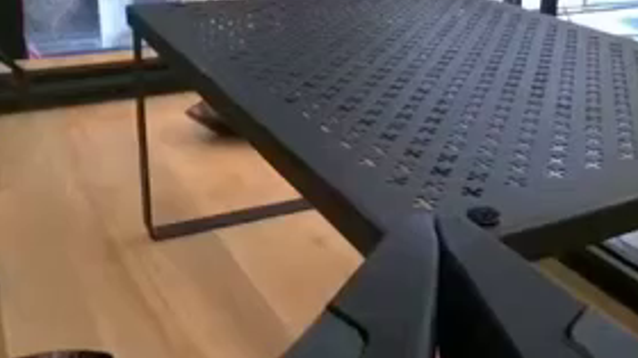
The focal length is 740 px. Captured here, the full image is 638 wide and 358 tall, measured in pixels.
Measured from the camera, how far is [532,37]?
1.291 ft

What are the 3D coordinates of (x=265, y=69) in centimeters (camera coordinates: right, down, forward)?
(-2.3, -4.8, 32.3)

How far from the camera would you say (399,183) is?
0.706ft

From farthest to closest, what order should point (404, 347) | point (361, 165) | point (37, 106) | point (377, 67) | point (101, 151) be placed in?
point (37, 106)
point (101, 151)
point (377, 67)
point (361, 165)
point (404, 347)

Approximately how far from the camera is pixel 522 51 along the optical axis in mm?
365

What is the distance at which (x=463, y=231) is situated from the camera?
9.7cm

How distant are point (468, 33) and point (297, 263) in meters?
0.178

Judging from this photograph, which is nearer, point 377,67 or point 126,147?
point 377,67

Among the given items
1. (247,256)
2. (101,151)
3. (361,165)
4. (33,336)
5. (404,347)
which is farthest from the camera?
(101,151)

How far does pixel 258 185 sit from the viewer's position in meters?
0.571

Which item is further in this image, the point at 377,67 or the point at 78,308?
the point at 78,308

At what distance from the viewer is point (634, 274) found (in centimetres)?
43.7

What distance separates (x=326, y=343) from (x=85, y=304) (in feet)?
1.269

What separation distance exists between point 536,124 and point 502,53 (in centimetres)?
10.6

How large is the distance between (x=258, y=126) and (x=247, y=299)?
196 millimetres

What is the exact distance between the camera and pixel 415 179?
217 mm

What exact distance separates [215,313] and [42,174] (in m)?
0.237

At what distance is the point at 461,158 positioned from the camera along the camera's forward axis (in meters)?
0.232

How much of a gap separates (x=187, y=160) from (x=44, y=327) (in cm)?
22.3

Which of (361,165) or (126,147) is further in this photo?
(126,147)

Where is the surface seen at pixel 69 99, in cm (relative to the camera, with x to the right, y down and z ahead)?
(-24.1, -7.9, 73.0)

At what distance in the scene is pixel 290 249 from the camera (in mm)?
484

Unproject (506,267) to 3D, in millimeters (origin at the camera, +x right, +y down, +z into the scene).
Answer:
(22, 10, 85)
